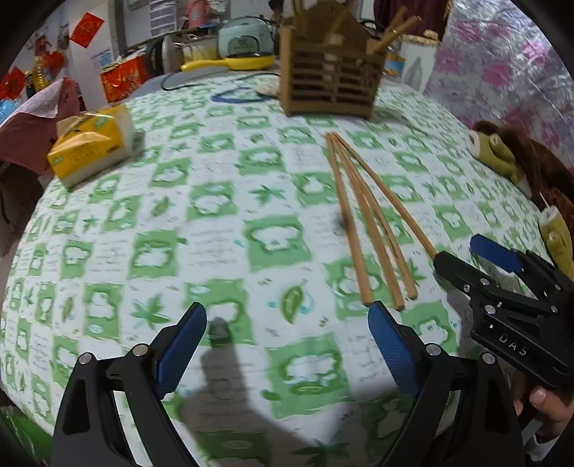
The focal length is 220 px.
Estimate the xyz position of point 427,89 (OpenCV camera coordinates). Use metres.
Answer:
(0.536, -0.599, 0.565)

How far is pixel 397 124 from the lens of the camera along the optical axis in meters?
0.299

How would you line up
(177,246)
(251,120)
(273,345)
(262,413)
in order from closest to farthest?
1. (262,413)
2. (273,345)
3. (177,246)
4. (251,120)

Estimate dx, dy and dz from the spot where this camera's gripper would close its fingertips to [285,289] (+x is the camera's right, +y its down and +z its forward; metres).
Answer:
(-0.001, -0.007, 0.008)

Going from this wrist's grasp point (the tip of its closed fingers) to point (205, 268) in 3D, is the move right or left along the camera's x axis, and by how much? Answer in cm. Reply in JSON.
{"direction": "left", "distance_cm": 5.5}

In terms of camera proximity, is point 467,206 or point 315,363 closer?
point 315,363

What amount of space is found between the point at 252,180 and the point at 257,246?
7.2cm

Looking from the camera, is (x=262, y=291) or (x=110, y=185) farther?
(x=110, y=185)

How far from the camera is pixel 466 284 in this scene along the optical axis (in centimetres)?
10.5

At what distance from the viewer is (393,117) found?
31.6 cm

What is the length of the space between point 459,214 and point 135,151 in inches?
15.83

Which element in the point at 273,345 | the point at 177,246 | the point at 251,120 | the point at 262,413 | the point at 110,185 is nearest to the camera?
the point at 262,413

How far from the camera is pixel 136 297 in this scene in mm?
123

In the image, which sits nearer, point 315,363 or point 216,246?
point 315,363

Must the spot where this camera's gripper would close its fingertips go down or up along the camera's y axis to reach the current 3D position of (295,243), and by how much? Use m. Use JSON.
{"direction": "up", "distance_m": 0.036}

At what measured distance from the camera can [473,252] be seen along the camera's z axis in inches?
6.46

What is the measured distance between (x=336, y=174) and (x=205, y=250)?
13.9 cm

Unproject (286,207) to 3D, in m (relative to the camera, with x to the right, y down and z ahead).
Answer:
(-0.001, -0.030, 0.176)

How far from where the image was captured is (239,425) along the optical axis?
0.287ft

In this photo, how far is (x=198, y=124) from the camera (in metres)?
0.253

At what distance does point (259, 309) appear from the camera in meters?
0.129

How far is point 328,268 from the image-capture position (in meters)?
0.148

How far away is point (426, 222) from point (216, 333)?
19.8cm

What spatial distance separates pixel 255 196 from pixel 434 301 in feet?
0.549

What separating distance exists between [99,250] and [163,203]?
0.244 ft

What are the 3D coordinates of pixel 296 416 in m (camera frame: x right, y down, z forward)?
(0.004, 0.093, 0.093)

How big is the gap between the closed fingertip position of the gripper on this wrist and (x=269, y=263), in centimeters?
3.1
